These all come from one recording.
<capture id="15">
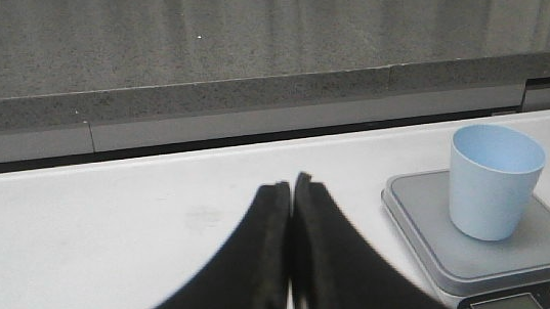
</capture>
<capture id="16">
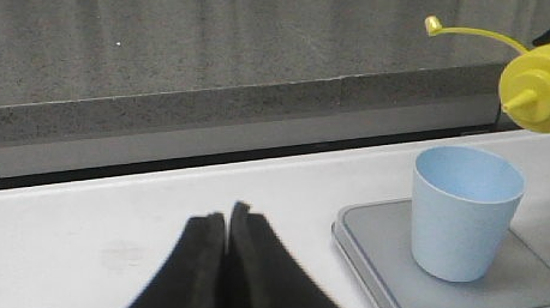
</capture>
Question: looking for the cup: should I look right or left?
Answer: right

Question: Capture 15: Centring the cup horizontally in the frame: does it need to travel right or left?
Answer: left

